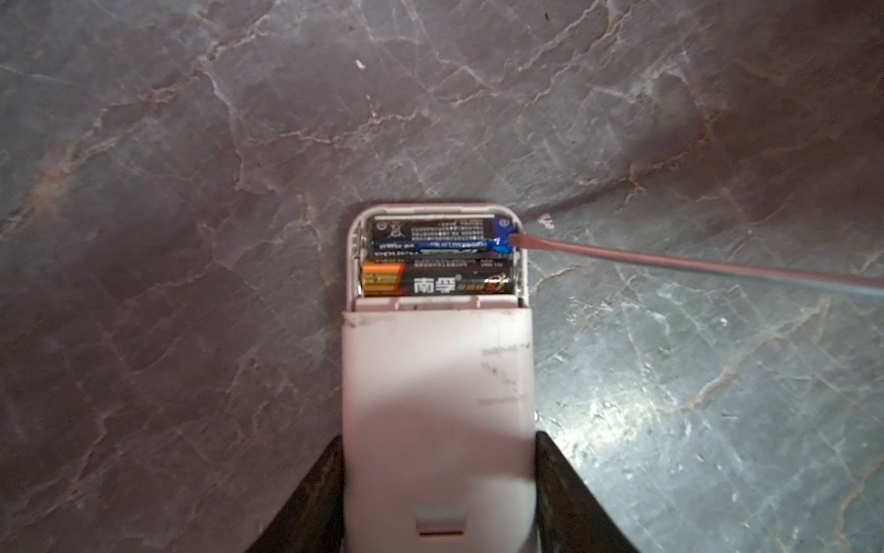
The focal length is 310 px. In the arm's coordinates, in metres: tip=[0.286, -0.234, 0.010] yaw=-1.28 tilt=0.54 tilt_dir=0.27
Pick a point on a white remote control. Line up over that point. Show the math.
White remote control: at (438, 383)
Where the gripper would land: (435, 454)
Error right in the picture: about 0.001 m
Error up in the picture: about 0.023 m
Picture right, in the arm's axes = (cos(yaw), sin(yaw)) = (cos(-1.28), sin(-1.28)) = (0.287, -0.958)
Picture up, in the arm's axes = (-sin(yaw), cos(yaw)) = (0.958, 0.287)
Move = error right * picture right + error up * picture up = 0.001 * (0.287, -0.958) + 0.023 * (0.958, 0.287) = (0.022, 0.006) m
Goal = tip + move = (0.286, -0.234) + (0.022, 0.006) = (0.308, -0.228) m
Distance to move = sqrt(0.022^2 + 0.006^2) = 0.023 m
Lined up already (within 0.02 m)? 0.023 >= 0.02, so no
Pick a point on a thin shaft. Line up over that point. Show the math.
Thin shaft: at (670, 261)
Where the gripper would land: (435, 454)
Error right in the picture: about 0.079 m
Error up in the picture: about 0.055 m
Picture right, in the arm's axes = (cos(yaw), sin(yaw)) = (cos(-1.28), sin(-1.28)) = (0.287, -0.958)
Picture up, in the arm's axes = (-sin(yaw), cos(yaw)) = (0.958, 0.287)
Move = error right * picture right + error up * picture up = 0.079 * (0.287, -0.958) + 0.055 * (0.958, 0.287) = (0.075, -0.060) m
Goal = tip + move = (0.286, -0.234) + (0.075, -0.060) = (0.361, -0.294) m
Distance to move = sqrt(0.075^2 + (-0.060)^2) = 0.096 m
Lined up already (within 0.02 m)? 0.096 >= 0.02, so no
